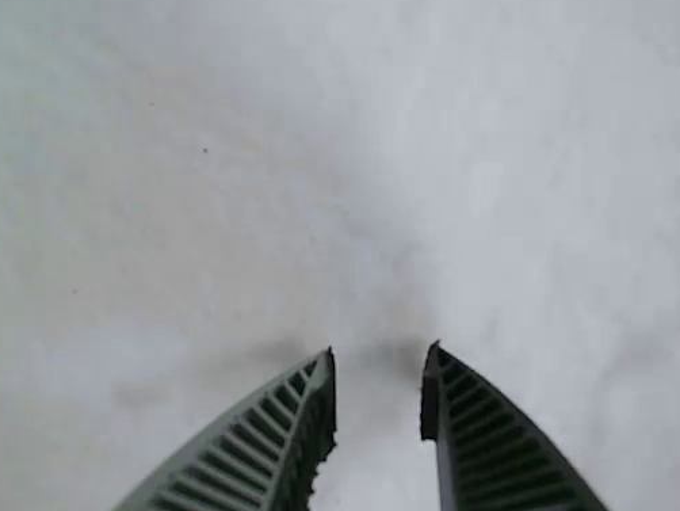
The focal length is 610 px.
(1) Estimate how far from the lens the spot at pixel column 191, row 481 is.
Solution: 8.6 cm.
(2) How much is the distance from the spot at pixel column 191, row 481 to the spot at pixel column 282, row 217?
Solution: 5.7 cm.
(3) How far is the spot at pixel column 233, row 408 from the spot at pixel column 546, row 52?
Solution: 9.0 cm.
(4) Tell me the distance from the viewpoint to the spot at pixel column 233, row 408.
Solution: 10.3 cm.
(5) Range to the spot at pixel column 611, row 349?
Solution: 12.6 cm.
